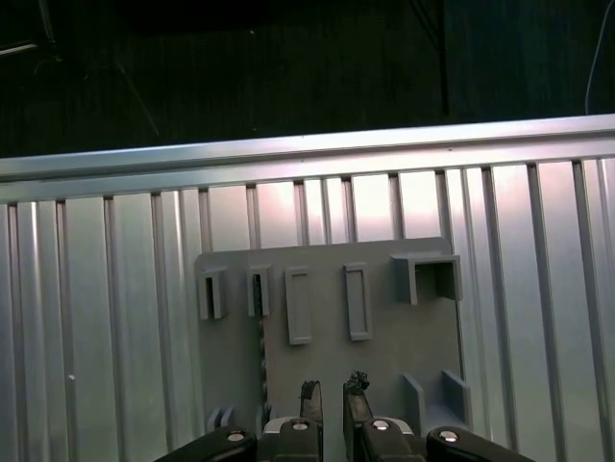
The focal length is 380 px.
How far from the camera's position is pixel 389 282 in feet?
1.01

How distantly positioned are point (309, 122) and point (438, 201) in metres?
0.89

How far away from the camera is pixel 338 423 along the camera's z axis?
300 millimetres

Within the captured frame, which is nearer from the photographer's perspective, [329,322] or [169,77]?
[329,322]

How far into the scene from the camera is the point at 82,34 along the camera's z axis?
115.0 centimetres

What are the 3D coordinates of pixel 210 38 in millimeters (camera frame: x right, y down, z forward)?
(-291, -605, 1155)

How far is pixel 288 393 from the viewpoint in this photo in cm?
30.1

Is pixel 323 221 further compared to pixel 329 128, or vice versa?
pixel 329 128

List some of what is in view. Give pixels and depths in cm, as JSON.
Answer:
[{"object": "grey holder tray", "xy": [384, 319], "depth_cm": 30.6}]

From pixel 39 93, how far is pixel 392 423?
140.6cm

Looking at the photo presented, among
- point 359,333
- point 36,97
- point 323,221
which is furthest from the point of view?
point 36,97

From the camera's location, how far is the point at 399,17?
1.18 metres

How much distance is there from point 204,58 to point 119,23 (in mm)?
283

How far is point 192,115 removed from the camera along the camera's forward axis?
1.14m

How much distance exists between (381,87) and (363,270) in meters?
1.01

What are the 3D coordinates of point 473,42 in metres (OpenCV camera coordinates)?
(0.527, -0.609, 1.190)

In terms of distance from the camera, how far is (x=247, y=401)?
11.86 inches

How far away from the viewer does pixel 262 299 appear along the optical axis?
282mm
